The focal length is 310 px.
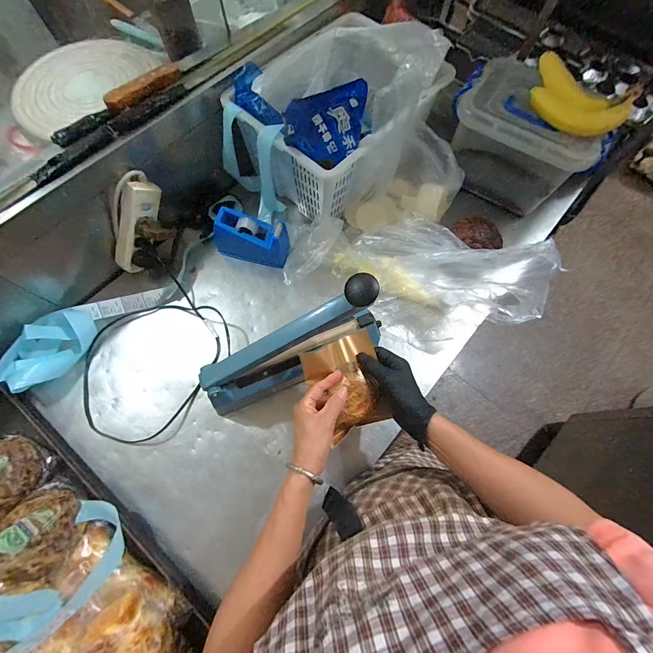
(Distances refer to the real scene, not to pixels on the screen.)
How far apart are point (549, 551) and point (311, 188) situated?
57.4 cm

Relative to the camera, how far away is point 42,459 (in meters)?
0.477

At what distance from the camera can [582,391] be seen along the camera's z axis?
1380mm

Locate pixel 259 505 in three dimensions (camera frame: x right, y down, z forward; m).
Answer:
(-0.105, 0.279, 0.485)

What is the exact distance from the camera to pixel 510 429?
1.344 meters

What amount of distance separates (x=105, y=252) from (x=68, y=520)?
17.89 inches

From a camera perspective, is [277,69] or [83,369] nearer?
[277,69]

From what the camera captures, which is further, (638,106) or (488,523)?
(638,106)

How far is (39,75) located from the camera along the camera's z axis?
1.951 feet

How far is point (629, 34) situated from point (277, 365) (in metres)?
1.045

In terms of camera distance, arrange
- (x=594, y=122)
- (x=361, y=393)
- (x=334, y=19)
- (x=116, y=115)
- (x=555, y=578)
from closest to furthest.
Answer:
(x=555, y=578), (x=361, y=393), (x=116, y=115), (x=594, y=122), (x=334, y=19)

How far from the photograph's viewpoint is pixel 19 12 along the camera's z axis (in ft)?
4.206

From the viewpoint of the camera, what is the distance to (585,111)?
0.539m

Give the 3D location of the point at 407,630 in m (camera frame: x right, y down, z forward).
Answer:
(0.053, 0.200, 0.204)

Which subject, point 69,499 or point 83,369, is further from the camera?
point 83,369

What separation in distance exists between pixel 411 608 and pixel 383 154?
0.573 m

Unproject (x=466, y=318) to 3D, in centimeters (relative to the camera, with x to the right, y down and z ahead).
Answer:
(27.5, -1.7, 60.9)

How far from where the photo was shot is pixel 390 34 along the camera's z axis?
19.29 inches

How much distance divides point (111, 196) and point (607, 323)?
6.216 ft

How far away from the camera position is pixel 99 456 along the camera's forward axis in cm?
50.4

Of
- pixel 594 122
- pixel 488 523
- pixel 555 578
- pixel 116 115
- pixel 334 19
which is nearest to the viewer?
pixel 555 578

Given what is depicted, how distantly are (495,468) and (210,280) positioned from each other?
56.0cm

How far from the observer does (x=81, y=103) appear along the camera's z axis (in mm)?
601
